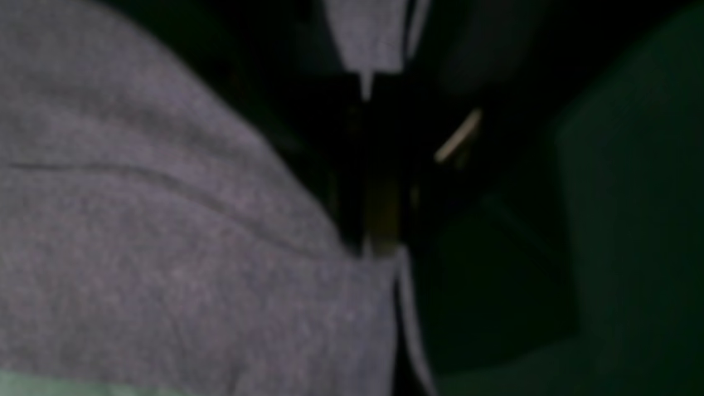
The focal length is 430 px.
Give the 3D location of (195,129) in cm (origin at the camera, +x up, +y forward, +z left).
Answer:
(3.2, 21.4, 7.5)

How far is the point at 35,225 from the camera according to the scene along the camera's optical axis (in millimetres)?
276

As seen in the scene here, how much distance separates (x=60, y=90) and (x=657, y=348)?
31.3 centimetres

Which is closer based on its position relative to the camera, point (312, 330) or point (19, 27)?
point (312, 330)

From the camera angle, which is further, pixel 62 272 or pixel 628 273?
pixel 62 272

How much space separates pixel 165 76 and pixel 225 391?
151 mm

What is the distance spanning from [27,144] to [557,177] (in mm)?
306

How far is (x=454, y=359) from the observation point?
0.135 m

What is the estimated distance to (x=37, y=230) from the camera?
27.4 centimetres

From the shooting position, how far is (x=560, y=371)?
0.398ft

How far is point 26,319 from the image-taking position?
0.272 m

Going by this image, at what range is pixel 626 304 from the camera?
11.3cm

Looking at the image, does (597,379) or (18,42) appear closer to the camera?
(597,379)

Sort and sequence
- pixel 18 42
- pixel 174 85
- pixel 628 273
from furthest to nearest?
pixel 18 42, pixel 174 85, pixel 628 273

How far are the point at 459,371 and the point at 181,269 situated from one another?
137mm

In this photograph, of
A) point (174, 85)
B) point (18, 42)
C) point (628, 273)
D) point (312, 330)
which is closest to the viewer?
point (628, 273)

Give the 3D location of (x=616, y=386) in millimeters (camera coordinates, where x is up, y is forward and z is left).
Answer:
(-50, 115, -71)

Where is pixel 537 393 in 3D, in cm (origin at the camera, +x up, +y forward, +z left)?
(-5.6, 12.4, -5.3)

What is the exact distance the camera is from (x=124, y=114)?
242 mm

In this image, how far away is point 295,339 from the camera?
173mm

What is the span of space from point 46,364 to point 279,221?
166 millimetres

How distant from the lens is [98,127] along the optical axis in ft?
0.832
